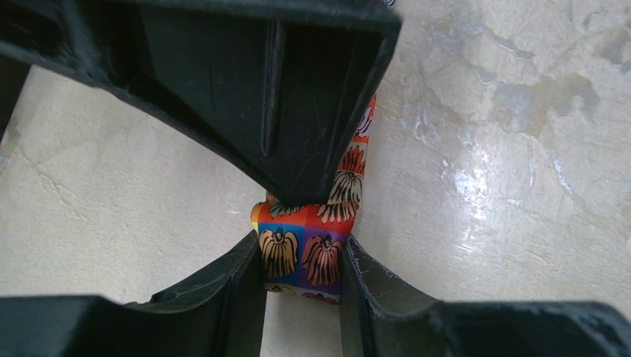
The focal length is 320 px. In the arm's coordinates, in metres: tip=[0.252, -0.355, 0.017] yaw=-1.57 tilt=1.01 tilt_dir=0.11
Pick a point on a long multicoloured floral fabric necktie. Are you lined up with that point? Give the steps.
Long multicoloured floral fabric necktie: pixel (303, 232)
Spot straight below the gripper: (303, 232)
Error right in the image ≈ 0.006 m
Error up in the image ≈ 0.000 m
Image right, in the arm's axes = (cos(yaw), sin(yaw)) = (cos(-1.57), sin(-1.57)) = (0.001, -1.000)
Image up, in the arm's axes = (-sin(yaw), cos(yaw)) = (1.000, 0.001)
Move = error right × image right + error up × image up = 0.006 × (0.001, -1.000) + 0.000 × (1.000, 0.001) = (0.000, -0.006) m
Target = tip + move = (0.252, -0.355) + (0.000, -0.006) = (0.252, -0.361) m
Distance to move = √(0.000² + (-0.006)²) = 0.006 m
Lined up (within 0.02 m)? 0.006 < 0.02, so yes
